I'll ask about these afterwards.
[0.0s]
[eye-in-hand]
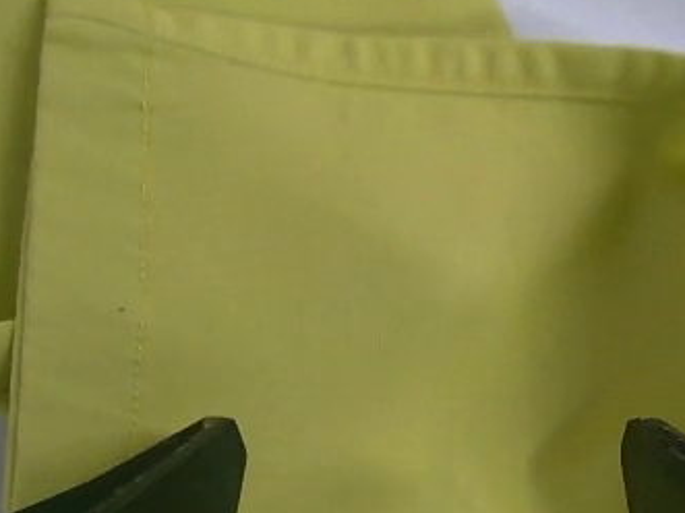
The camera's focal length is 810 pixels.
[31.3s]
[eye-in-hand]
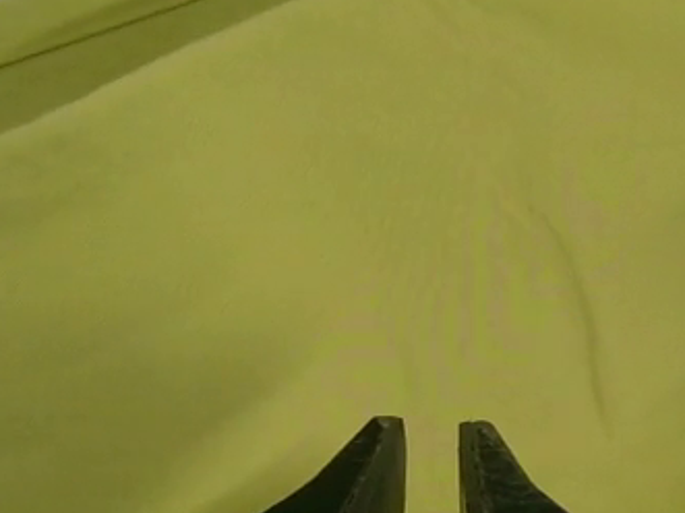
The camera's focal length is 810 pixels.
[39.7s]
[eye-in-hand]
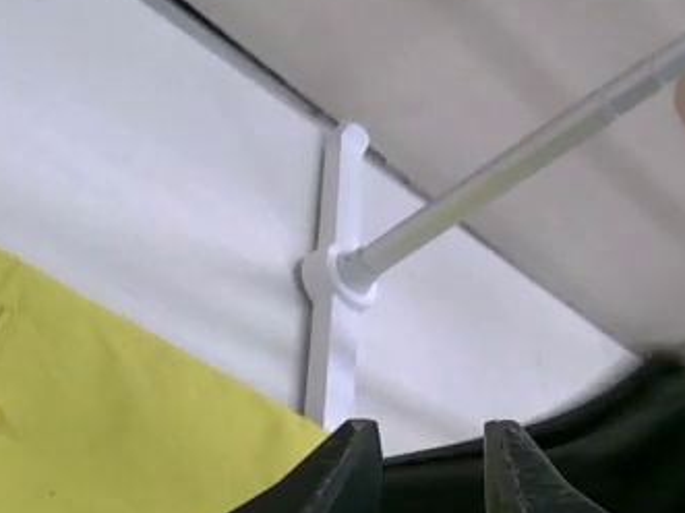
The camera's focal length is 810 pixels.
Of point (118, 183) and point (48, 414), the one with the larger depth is point (118, 183).
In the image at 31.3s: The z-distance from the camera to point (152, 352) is 0.177 m.
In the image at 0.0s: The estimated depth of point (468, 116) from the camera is 0.204 m.
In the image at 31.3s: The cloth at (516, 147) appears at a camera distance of 0.214 m.
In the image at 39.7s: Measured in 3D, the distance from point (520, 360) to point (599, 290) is 0.242 m.
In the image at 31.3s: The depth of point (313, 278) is 0.193 m.
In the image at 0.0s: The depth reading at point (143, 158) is 0.177 m.
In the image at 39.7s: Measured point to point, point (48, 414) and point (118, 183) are 0.196 m apart.
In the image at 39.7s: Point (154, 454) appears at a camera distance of 0.417 m.
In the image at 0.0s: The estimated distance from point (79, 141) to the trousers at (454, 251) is 0.086 m.
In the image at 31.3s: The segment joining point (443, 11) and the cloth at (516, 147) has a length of 0.039 m.
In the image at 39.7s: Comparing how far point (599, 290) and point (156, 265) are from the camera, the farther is point (599, 290).
